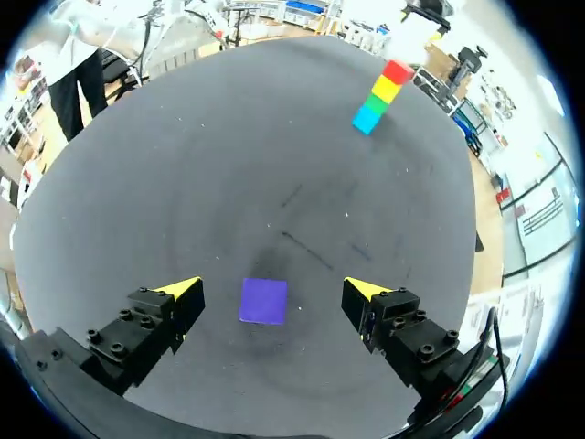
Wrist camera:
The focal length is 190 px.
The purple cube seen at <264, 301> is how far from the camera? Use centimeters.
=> 11.7 cm
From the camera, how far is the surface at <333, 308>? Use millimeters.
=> 150 mm
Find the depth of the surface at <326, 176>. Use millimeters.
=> 204 mm
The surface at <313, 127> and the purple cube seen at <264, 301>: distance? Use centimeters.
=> 21.1 cm
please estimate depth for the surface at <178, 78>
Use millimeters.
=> 238 mm
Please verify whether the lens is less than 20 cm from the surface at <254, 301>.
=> Yes
